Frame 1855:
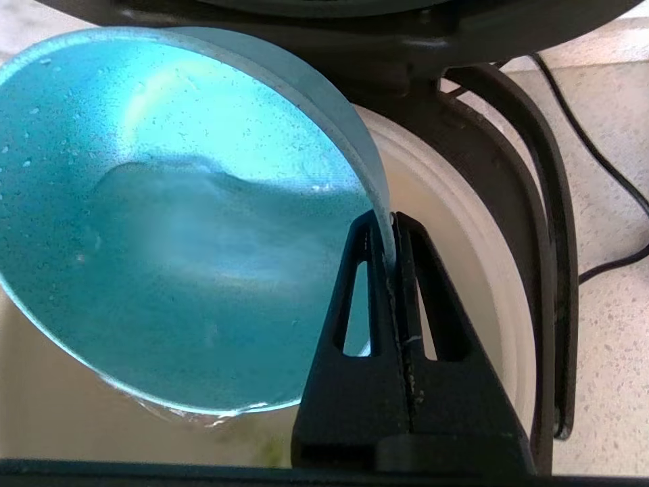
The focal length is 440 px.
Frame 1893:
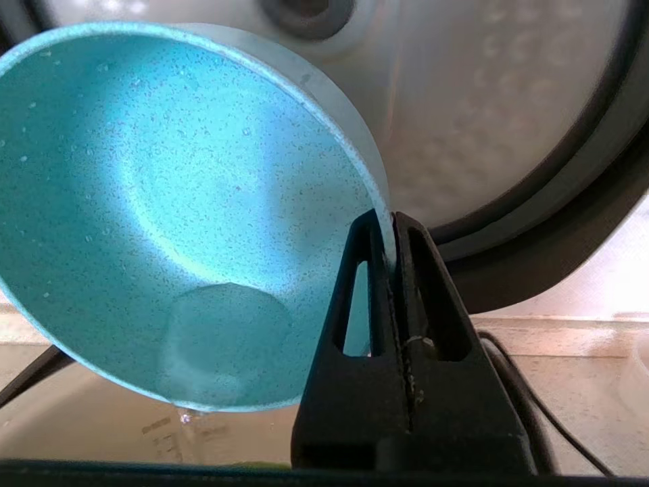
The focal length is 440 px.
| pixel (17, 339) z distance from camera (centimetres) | 41.9 |
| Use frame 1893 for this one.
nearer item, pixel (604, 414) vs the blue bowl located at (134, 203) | blue bowl located at (134, 203) |
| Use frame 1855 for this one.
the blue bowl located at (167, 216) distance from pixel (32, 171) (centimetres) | 4.6 |
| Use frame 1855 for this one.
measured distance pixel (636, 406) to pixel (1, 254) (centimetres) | 41.5 |
